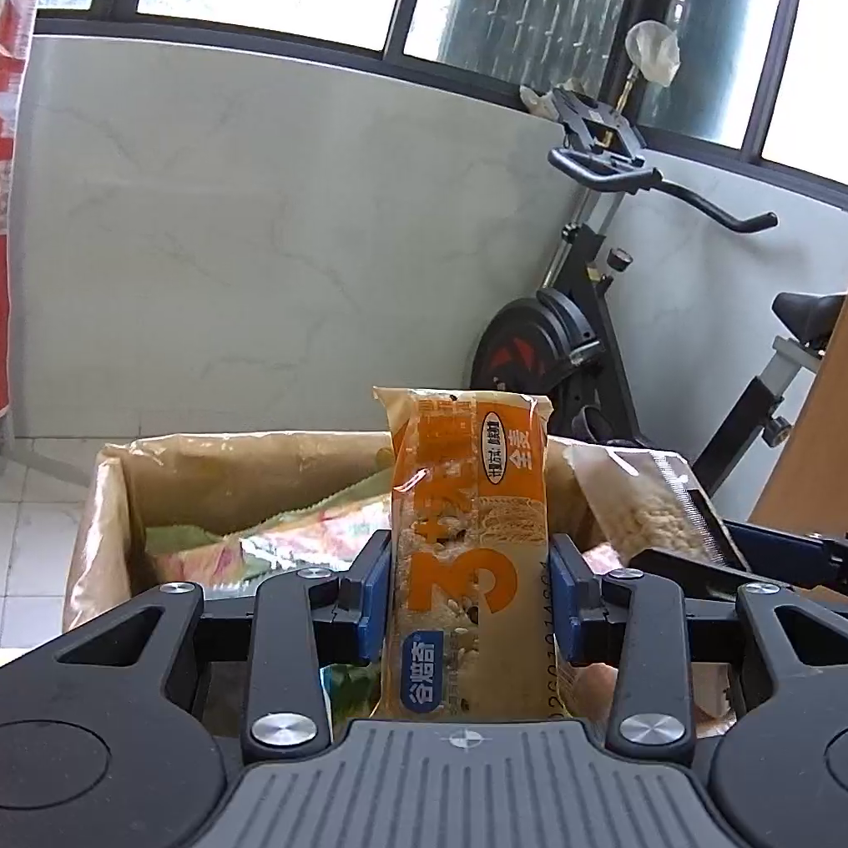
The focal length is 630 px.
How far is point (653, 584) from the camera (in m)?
0.10
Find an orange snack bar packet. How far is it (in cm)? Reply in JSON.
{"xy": [471, 623], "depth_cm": 12.3}
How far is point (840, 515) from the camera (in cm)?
55.3
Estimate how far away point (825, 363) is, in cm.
57.8
